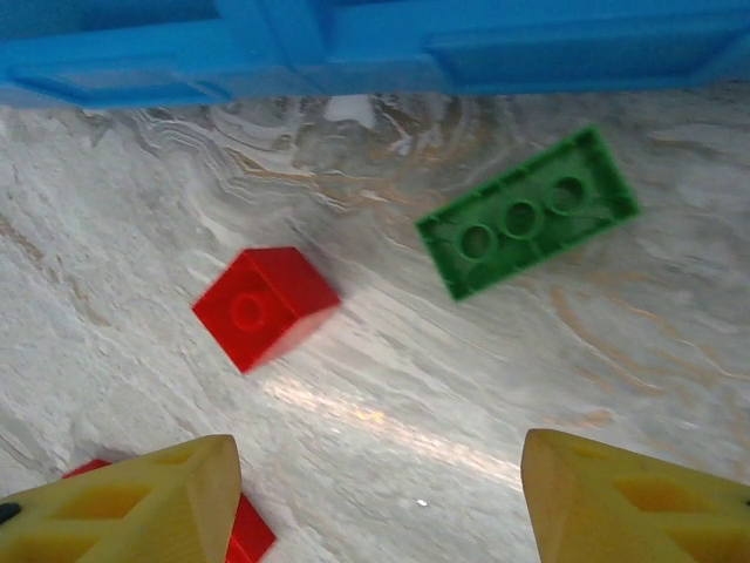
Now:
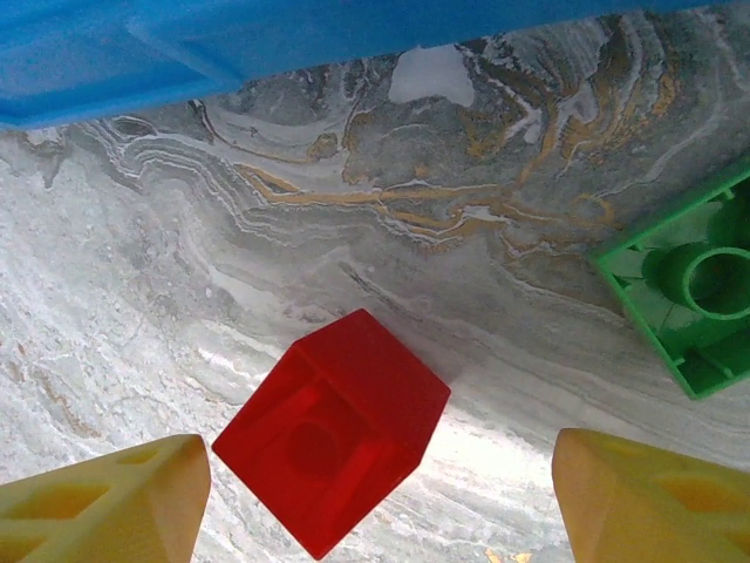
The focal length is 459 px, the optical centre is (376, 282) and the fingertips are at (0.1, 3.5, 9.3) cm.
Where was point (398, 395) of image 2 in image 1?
[302, 292]
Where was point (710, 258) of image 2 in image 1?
[474, 229]
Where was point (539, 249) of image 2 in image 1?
[402, 220]
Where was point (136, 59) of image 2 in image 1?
[168, 81]
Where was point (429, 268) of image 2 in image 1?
[338, 226]
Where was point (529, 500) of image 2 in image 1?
[384, 378]
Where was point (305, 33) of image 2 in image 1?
[266, 85]
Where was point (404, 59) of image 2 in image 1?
[336, 94]
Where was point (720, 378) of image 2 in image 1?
[466, 292]
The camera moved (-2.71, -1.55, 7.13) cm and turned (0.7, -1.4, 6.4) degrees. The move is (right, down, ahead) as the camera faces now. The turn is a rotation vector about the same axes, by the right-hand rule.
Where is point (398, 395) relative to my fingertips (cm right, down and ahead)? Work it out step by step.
Match in image 1: (302, 292)
Lens distortion: small
Without the rotation = (302, 292) rotated by (-0.7, 1.4, -6.4) degrees = (315, 305)
Parallax in y = 305 - 395 = -90 px
Pixels from centre = 305 - 282 = 23 px
Depth = (focal length · move down - pixels from centre · move ahead) / parallax = (459 · (-1.55) - 23 · 7.13) / (-90) = (-711.45 - 163.99) / (-90) = -875.44 / (-90) = 9.7 cm
Right of the camera = (x - centre x) · depth / focal length = (398 - 376) · 9.7 / 459 = 0.5 cm
Down from the camera = (y - centre y) · depth / focal length = (395 - 282) · 9.7 / 459 = 2.4 cm
From the fingertips = (right, down, depth) - fingertips = (0.5, 2.4, 9.7) - (0.1, 3.5, 9.3) = (0.4, -1.1, 0.4) cm
Would the fingertips close on that exact spot? maybe
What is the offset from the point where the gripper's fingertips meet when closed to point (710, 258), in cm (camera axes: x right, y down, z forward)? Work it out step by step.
Match in image 1: (474, 229)
Lens distortion: small
Without the rotation = (474, 229) rotated by (-0.7, 1.4, -6.4) degrees = (479, 223)
Parallax in x = 479 - 710 = -231 px
Pixels from centre = 479 - 376 = 103 px
Depth = (focal length · move right - pixels from centre · move ahead) / parallax = (459 · (-2.71) - 103 · 7.13) / (-231) = (-1243.89 - 734.39) / (-231) = -1978.28 / (-231) = 8.6 cm
Right of the camera = (x - centre x) · depth / focal length = (710 - 376) · 8.6 / 459 = 6.3 cm
Down from the camera = (y - centre y) · depth / focal length = (258 - 282) · 8.6 / 459 = -0.4 cm
From the fingertips = (right, down, depth) - fingertips = (6.3, -0.4, 8.6) - (0.1, 3.5, 9.3) = (6.2, -3.9, -0.7) cm
Would the fingertips close on that exact spot? no
